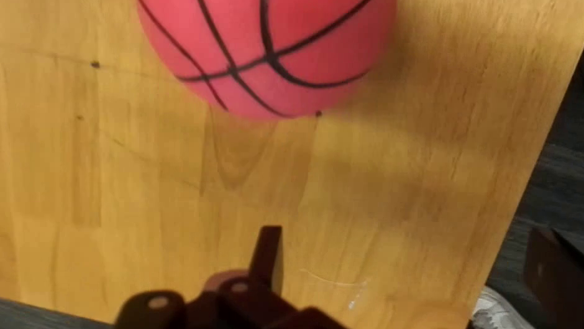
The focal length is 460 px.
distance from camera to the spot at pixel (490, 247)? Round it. 31 centimeters
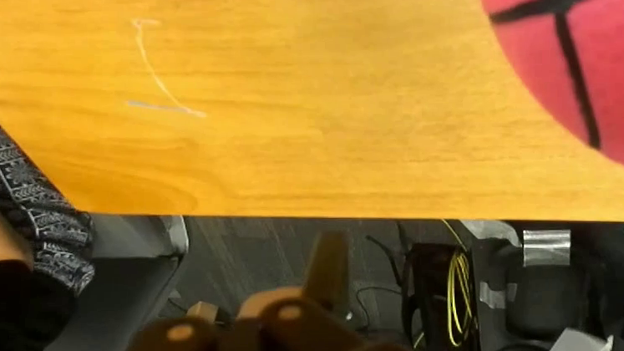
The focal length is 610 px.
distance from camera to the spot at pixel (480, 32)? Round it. 22 centimeters
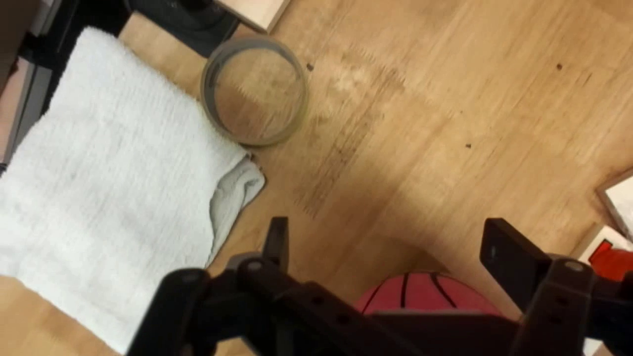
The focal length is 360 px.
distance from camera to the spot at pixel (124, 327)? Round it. 31 centimeters
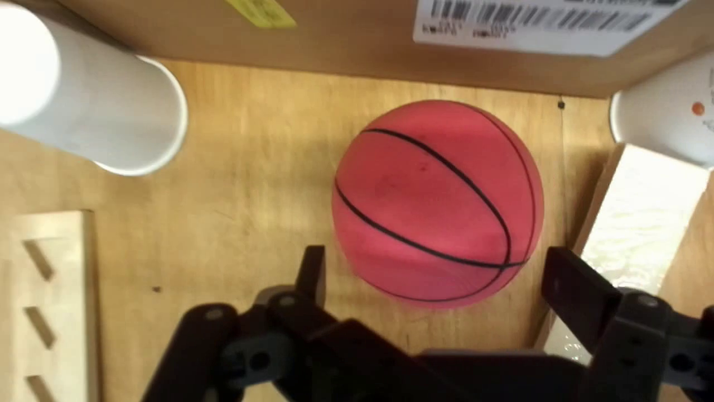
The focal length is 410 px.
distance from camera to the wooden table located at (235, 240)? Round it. 31 centimeters
